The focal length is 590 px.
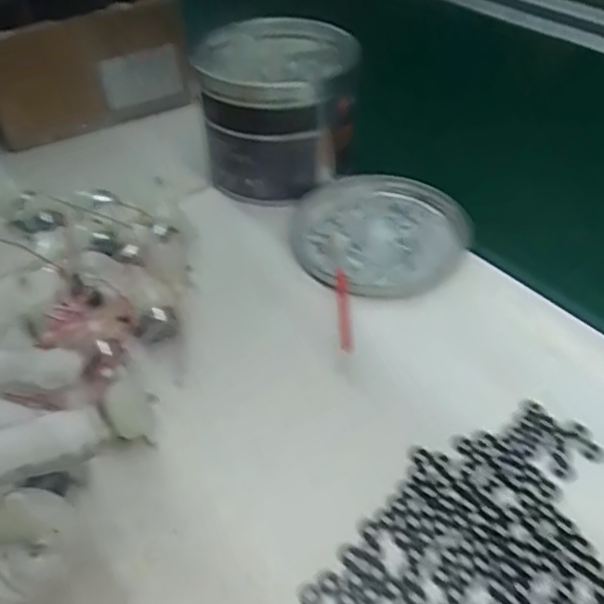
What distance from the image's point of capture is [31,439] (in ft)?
0.70

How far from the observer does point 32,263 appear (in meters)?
0.40

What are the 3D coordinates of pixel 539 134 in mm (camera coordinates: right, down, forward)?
(308, -217, 764)

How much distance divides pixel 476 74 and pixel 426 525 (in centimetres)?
58.5

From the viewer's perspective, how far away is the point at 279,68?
0.53 metres

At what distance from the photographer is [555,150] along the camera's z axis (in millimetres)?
780

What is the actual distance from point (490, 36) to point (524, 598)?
0.61 m

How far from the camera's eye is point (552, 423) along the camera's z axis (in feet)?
1.09

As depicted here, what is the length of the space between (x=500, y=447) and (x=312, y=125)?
0.26m

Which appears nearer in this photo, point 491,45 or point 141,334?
point 141,334

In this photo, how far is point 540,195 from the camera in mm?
806

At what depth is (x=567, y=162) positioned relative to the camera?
0.79 metres

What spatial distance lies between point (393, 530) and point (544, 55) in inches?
25.59

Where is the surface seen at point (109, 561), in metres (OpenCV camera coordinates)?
(-0.091, 0.123, 0.279)

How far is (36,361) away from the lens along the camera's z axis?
24.8cm

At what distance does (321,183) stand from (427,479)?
0.844 ft

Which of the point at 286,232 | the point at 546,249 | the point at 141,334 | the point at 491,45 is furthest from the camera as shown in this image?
the point at 546,249

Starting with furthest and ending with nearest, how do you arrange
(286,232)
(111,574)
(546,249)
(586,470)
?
(546,249) → (286,232) → (586,470) → (111,574)

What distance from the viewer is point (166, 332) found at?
376mm

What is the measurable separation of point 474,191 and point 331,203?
1.270 feet

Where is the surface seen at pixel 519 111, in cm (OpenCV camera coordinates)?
(27.6, -24.2, 74.8)

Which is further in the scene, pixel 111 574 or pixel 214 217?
pixel 214 217

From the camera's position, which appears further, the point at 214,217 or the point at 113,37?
the point at 113,37
